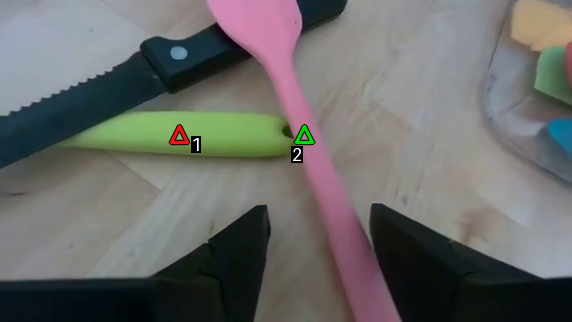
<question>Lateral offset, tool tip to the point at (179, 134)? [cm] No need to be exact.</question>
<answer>4 centimetres to the left</answer>
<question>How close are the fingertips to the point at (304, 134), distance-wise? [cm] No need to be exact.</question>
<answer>4 centimetres</answer>
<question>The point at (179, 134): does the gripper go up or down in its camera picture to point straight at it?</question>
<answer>up</answer>
